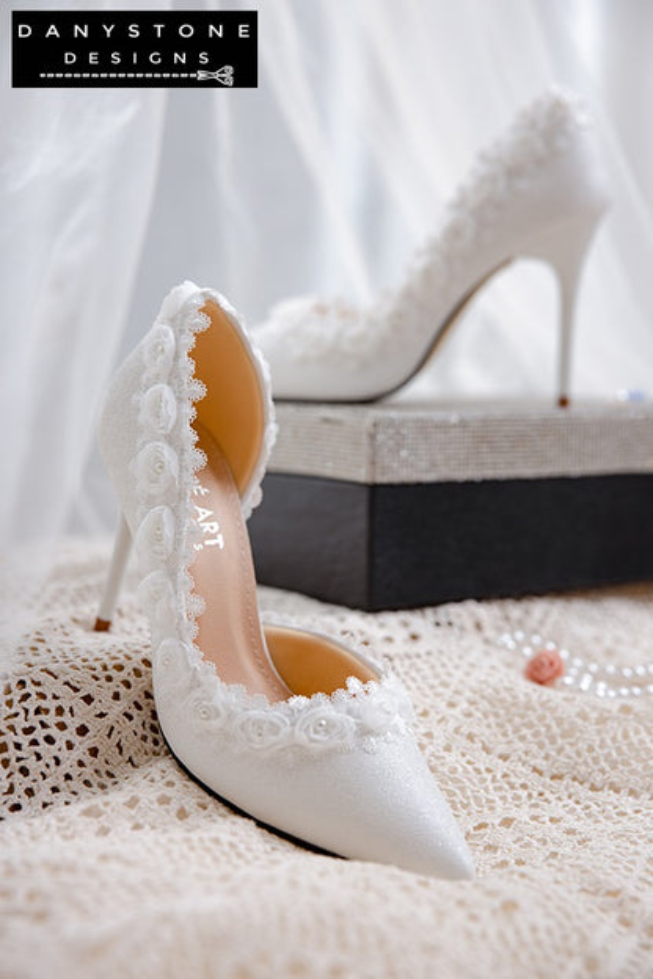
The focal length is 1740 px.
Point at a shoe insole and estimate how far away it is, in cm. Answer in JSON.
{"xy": [228, 581], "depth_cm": 63.8}
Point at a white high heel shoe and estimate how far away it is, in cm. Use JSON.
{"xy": [209, 622], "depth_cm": 62.3}
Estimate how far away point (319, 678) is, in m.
0.606
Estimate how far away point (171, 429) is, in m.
0.594
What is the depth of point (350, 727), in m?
0.532
